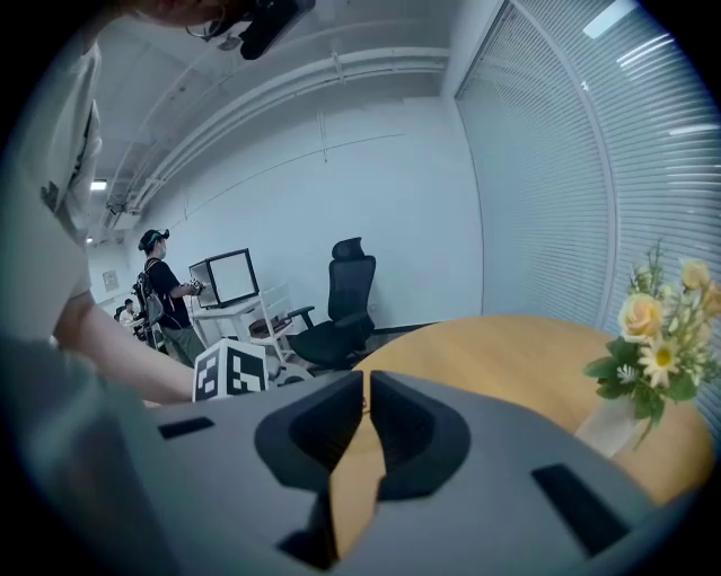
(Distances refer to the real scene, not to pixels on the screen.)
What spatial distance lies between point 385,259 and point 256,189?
68.41 inches

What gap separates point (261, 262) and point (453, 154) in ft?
8.08

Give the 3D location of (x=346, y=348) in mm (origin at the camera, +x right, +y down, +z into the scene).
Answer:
(-96, 425, 1151)

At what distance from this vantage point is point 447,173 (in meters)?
1.40

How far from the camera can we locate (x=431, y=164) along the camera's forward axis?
1.40 metres

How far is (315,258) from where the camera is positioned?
1828mm

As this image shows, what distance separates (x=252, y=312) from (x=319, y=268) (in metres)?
1.18

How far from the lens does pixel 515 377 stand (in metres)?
0.30

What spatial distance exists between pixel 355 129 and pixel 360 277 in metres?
1.60

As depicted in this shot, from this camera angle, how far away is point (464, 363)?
0.40 m

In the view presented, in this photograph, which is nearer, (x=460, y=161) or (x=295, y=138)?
(x=460, y=161)

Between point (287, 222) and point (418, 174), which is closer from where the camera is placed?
point (418, 174)

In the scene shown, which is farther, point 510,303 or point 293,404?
point 510,303

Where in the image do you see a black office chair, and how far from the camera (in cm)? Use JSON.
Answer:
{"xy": [342, 299], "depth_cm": 147.8}

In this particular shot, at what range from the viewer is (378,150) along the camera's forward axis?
1.45 meters

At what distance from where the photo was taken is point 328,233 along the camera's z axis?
1.74m

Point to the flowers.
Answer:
(652, 337)

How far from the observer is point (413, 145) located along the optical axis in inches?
54.38

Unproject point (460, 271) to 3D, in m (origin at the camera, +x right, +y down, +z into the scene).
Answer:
(1.063, -0.179, 1.641)

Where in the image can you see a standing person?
(163, 288)
